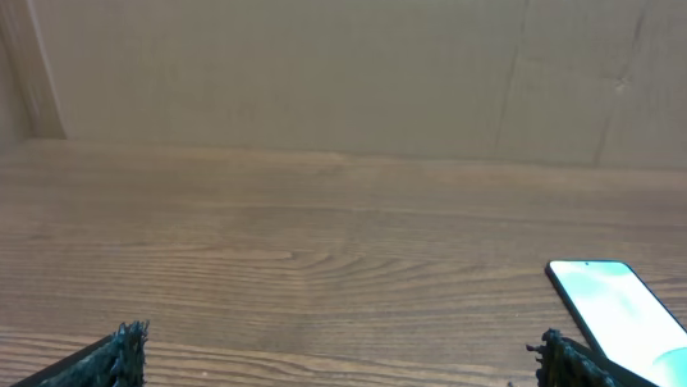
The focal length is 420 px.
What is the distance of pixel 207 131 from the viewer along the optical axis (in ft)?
2.09

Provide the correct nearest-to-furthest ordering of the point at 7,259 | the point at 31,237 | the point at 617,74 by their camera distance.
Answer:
the point at 7,259, the point at 31,237, the point at 617,74

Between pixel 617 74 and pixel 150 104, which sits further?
pixel 150 104

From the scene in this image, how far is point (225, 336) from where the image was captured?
1.028ft

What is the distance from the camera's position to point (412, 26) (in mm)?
543

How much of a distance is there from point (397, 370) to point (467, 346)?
0.06 m

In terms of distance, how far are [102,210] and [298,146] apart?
0.28 meters

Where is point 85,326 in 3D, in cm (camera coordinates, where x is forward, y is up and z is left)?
(32.1, -10.4, 20.2)

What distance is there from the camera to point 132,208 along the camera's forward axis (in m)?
0.48

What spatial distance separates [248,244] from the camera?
16.56 inches

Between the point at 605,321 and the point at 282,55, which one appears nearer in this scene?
the point at 605,321

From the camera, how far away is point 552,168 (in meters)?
0.58

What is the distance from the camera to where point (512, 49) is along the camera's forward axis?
0.55m

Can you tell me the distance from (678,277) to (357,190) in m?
0.34

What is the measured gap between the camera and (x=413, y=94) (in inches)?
22.92

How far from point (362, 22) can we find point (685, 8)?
393mm

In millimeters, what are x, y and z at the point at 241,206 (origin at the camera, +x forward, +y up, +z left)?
(486, -16, 119)

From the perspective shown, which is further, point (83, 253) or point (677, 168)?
point (677, 168)

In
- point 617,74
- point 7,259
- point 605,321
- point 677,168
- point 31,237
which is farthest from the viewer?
point 677,168

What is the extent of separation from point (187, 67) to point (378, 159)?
0.986 feet

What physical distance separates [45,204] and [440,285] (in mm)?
457

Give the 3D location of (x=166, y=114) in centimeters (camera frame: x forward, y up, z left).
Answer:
(63.0, 11.8, 26.5)

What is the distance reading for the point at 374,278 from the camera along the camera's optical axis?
1.230 ft
